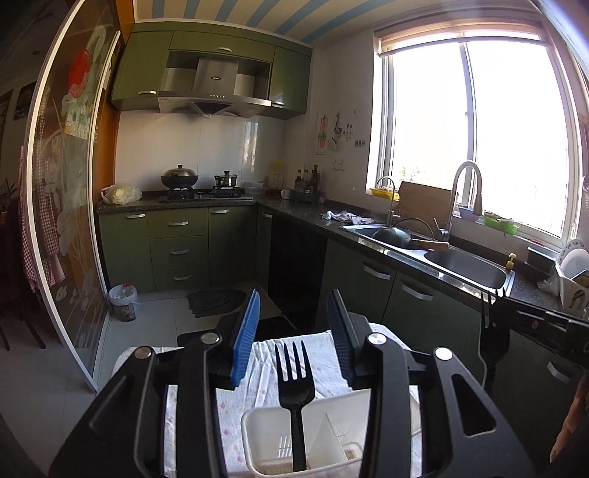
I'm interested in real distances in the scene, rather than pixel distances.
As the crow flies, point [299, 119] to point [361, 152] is 0.9 m.
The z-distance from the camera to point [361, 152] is 1.5 m.
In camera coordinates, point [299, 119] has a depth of 2.0 m.
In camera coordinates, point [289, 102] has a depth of 1.8 m.
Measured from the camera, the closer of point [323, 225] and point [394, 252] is point [394, 252].
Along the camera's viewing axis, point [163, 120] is 1.6 m out.
